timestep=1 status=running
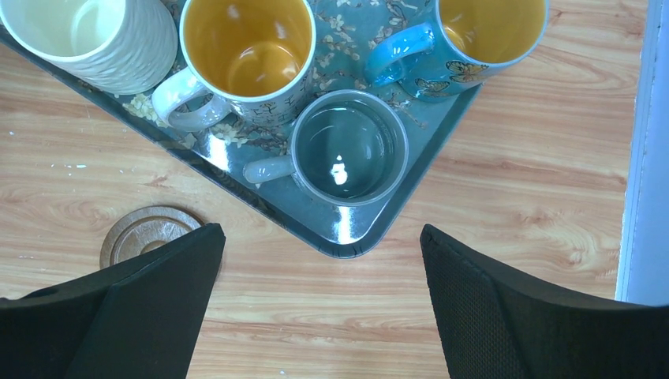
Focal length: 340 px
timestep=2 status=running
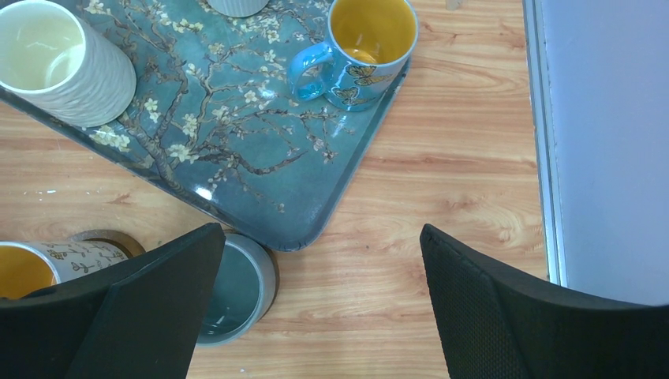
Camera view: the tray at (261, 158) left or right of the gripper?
I'd say left.

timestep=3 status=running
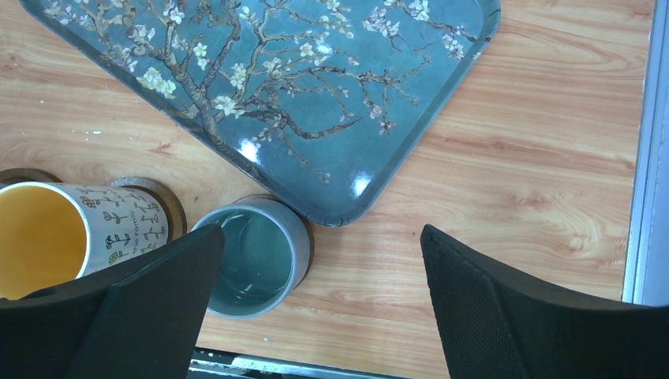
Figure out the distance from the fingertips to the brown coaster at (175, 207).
Close to 259 mm.

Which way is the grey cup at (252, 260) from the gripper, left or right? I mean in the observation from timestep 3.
Left, I think.

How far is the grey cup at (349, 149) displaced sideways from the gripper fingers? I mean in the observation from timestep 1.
Should be 24 mm right.

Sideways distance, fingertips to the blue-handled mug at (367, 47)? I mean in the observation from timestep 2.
Just about 45 mm right.

